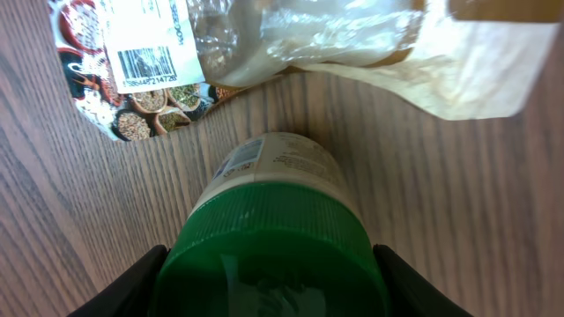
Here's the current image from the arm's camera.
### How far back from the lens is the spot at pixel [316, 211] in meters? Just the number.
0.075

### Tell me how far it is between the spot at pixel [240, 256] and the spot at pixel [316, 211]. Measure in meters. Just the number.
0.022

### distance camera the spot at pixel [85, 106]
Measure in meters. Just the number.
0.132

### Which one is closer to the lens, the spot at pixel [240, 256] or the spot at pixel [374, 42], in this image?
spot at pixel [240, 256]

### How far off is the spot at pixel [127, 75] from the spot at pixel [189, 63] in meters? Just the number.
0.028

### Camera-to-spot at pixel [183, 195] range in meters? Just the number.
0.170

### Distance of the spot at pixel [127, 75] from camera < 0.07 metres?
No

